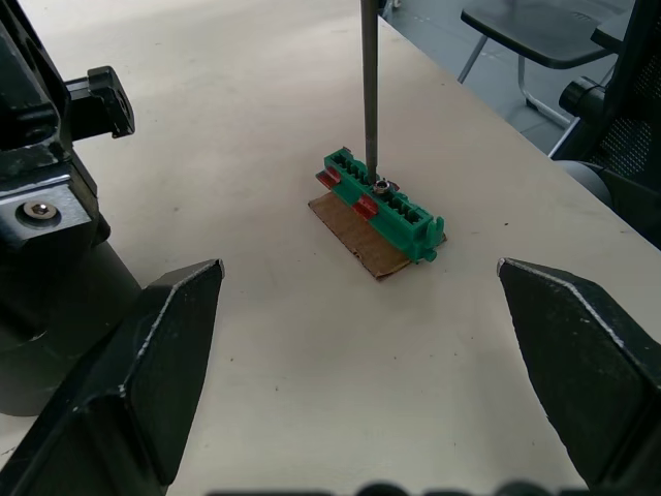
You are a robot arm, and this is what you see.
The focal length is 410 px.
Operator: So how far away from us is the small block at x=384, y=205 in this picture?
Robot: approximately 4.9 in
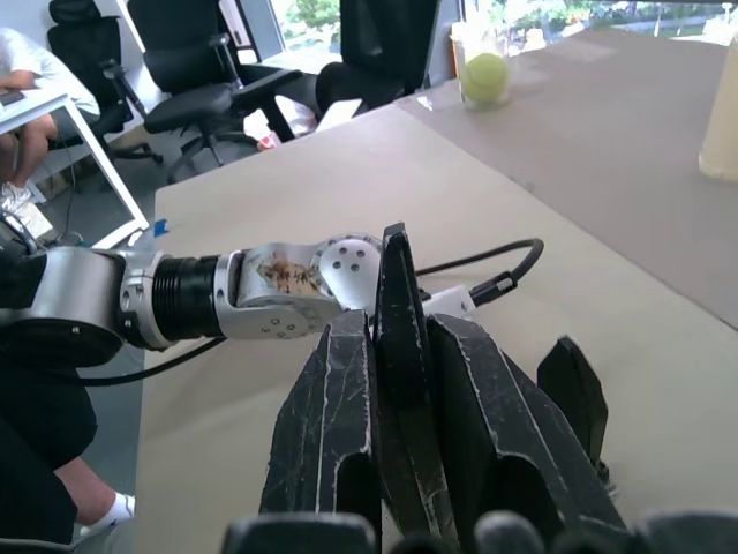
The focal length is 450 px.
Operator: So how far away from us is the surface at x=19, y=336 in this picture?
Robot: approximately 10.3 in
